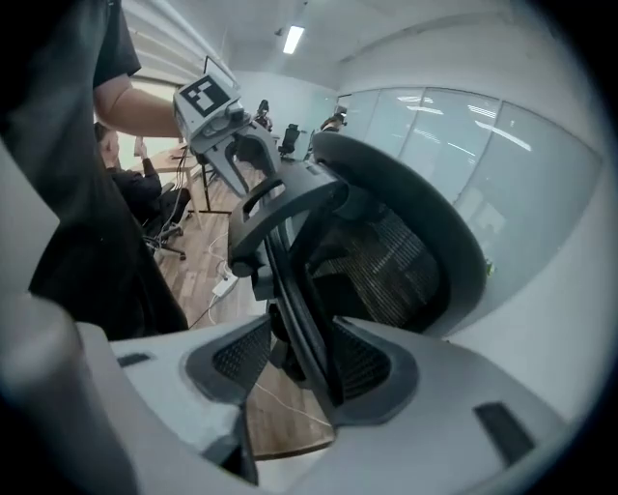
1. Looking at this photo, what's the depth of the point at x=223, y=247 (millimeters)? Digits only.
1386
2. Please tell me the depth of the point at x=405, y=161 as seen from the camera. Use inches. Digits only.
70.9
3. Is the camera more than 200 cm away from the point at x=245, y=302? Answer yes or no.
no
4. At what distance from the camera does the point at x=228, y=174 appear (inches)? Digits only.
7.4
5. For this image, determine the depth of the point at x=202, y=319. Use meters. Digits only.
0.890
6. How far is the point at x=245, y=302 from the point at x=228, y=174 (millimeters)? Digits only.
1127
